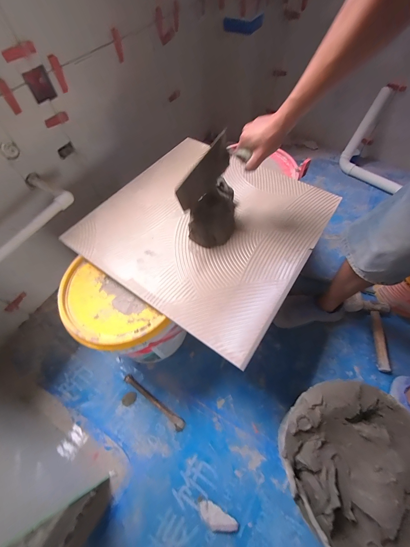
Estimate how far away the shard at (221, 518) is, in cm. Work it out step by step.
Edges: (198, 502), (236, 532)
Actual span ≈ 12.5 cm
Apparent span = √((236 - 198)² + (532 - 502)²) = 48 px
Focal length ≈ 230 px
Depth = focal length · actual span / apparent span = 230 · 12.5 / 48 = 59.9 cm
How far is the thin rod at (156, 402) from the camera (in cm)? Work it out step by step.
Edges: (127, 374), (183, 429)
Actual span ≈ 25.4 cm
Apparent span = √((183 - 127)² + (429 - 374)²) = 78 px
Depth = focal length · actual span / apparent span = 230 · 25.4 / 78 = 74.9 cm
